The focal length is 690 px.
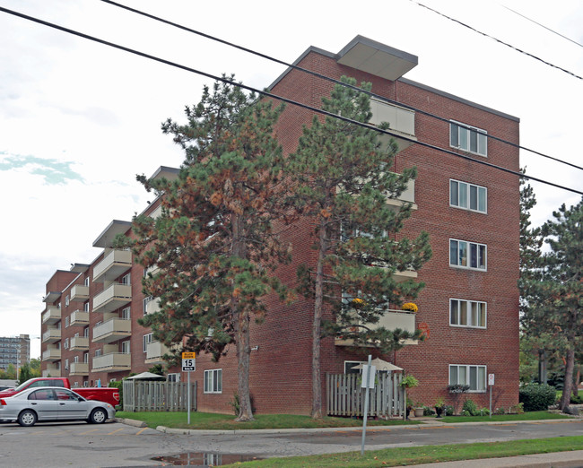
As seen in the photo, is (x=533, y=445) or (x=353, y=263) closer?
(x=533, y=445)

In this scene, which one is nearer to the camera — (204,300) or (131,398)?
(204,300)

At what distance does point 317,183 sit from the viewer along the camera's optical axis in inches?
1026

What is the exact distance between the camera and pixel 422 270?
31844mm

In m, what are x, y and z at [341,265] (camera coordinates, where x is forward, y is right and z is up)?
(24.34, 1.76, -1.12)

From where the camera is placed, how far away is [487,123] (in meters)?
35.8

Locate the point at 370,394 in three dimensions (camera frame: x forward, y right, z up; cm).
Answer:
(2644, 304, -617)

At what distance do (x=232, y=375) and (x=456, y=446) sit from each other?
59.9 ft

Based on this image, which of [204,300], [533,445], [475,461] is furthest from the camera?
[204,300]

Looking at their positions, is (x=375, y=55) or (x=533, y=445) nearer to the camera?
(x=533, y=445)

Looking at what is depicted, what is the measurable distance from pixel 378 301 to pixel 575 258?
14607 mm

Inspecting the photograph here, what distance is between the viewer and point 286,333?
96.9 ft

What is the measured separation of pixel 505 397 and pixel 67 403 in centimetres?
2032

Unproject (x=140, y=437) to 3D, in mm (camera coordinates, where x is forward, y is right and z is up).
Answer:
(20844, -4566, -6138)

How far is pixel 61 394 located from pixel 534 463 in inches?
727

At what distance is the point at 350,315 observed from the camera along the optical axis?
26641 millimetres

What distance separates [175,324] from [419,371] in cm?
1211

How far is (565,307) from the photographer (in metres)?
33.9

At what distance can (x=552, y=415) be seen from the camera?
32719 mm

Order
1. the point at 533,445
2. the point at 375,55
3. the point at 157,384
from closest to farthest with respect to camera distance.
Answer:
the point at 533,445 → the point at 375,55 → the point at 157,384

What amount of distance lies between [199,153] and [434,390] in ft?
48.9

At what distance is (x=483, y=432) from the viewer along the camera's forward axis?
910 inches

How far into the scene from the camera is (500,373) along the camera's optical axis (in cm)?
3356
